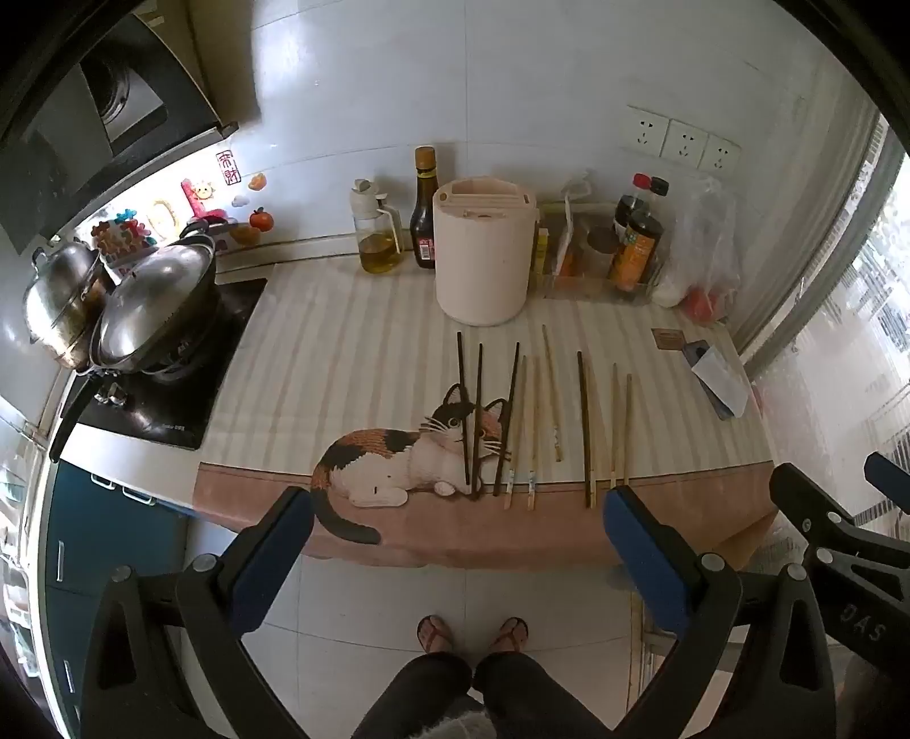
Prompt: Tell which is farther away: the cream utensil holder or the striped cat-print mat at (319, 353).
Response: The striped cat-print mat

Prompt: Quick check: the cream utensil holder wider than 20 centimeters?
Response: Nope

